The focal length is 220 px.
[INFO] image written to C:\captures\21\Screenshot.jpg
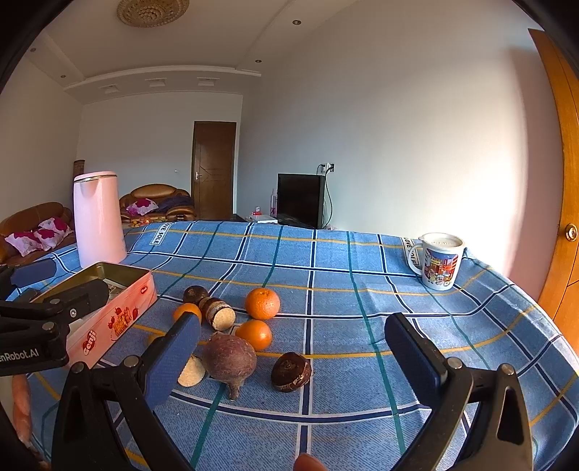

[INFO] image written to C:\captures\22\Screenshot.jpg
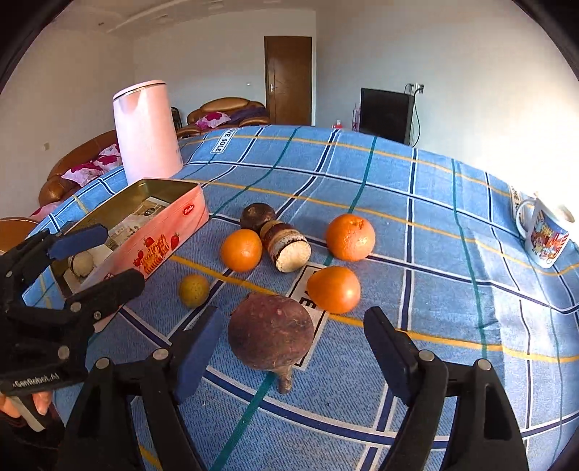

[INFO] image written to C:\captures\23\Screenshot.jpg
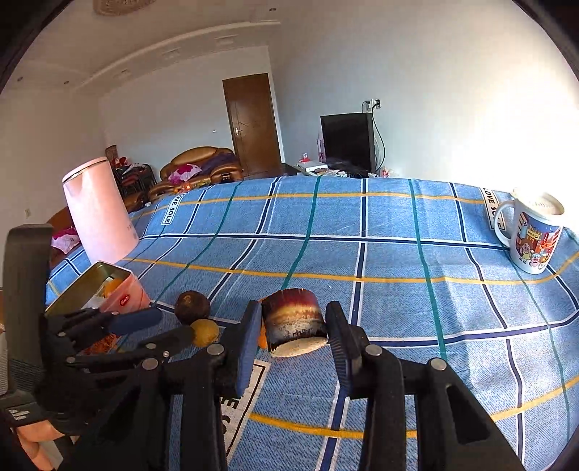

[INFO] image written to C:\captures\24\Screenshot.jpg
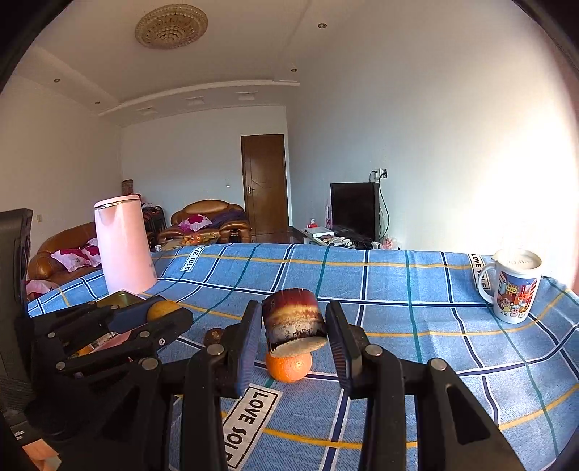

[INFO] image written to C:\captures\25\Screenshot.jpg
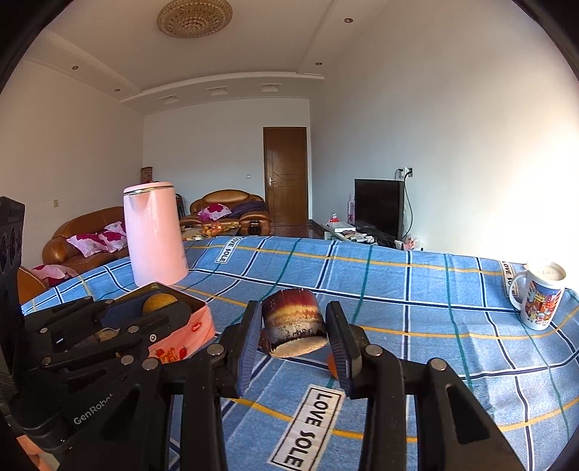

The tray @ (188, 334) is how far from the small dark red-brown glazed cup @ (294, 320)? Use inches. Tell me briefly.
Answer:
Best guess: 7.2in.
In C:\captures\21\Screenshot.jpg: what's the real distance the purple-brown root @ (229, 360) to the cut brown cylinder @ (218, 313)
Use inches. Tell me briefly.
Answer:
Just about 3.6in.
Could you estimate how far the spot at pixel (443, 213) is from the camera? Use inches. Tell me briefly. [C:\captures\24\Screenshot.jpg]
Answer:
42.7in from the camera.
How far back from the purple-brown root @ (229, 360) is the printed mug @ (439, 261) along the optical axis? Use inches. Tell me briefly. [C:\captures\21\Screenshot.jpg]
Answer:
Roughly 7.5in.
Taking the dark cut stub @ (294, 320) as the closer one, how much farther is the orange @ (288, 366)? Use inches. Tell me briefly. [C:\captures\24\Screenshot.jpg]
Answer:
Close to 3.1in.
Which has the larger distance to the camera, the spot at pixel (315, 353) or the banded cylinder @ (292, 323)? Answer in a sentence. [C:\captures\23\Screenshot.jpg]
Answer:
That's the spot at pixel (315, 353).
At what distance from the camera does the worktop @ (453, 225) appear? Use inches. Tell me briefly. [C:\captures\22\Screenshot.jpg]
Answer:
9.8in, roughly.
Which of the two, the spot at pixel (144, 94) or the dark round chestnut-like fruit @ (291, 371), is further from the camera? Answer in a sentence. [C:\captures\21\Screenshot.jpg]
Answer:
The spot at pixel (144, 94) is deeper.
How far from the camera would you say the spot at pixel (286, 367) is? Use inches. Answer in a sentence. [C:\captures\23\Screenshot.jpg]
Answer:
It's about 6.2in away.
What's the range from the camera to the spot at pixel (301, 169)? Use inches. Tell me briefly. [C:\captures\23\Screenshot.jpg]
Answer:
About 86.4in.
